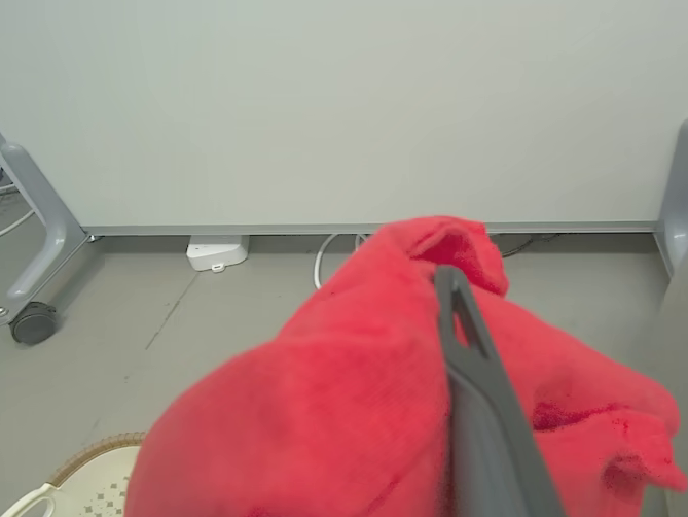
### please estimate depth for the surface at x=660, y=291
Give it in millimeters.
650 millimeters.

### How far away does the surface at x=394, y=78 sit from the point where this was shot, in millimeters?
592 millimeters.

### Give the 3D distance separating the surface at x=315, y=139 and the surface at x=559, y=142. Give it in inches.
12.5 inches.

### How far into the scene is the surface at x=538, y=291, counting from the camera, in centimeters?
70.1 centimeters.

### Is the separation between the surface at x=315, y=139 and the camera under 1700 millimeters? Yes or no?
Yes.

